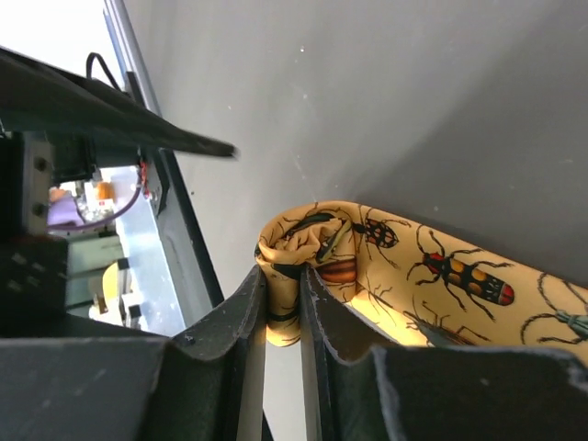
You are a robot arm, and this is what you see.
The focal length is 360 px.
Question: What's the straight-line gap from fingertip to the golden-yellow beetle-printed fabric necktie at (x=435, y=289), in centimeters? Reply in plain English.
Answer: The straight-line distance between the gripper tips and the golden-yellow beetle-printed fabric necktie at (x=435, y=289) is 6.0 cm.

